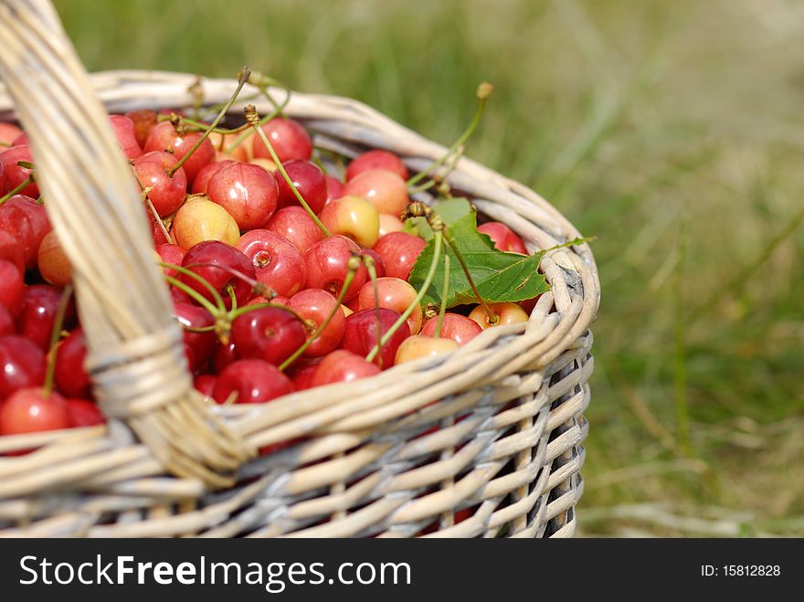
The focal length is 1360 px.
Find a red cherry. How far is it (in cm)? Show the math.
Position in the image: (251, 383)
Opposite edges: (215, 384), (290, 381)
Apparent size = √((290 − 215)² + (384 − 381)²) = 75 px
Real size ≈ 1.9 cm
Depth = focal length × real size ÷ apparent size = 1360 × 1.9 ÷ 75 = 34.5 cm
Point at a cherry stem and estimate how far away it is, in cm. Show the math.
Position in the image: (280, 167)
Opposite edges: (246, 107), (327, 237)
Apparent size = √((327 − 246)² + (237 − 107)²) = 153 px
Real size ≈ 4.7 cm
Depth = focal length × real size ÷ apparent size = 1360 × 4.7 ÷ 153 = 41.8 cm
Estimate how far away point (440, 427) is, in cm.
34.8
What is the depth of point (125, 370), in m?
0.311
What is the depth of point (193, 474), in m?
0.317
